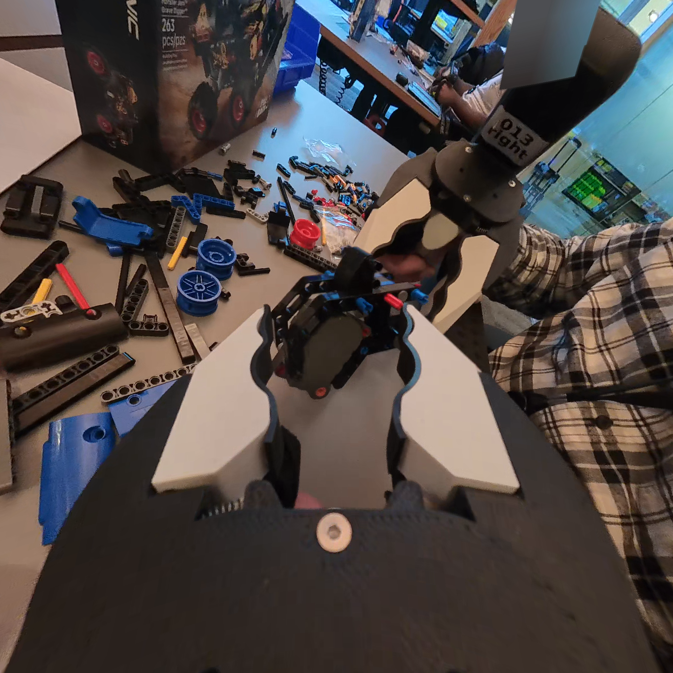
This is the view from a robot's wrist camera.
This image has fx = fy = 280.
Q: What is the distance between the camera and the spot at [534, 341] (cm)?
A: 34.1
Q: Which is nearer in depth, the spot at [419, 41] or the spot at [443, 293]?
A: spot at [443, 293]
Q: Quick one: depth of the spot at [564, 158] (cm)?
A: 334.6
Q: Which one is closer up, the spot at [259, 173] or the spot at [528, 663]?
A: spot at [528, 663]
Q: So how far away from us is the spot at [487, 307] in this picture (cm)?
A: 202.7
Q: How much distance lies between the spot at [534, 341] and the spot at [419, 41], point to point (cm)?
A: 286.0
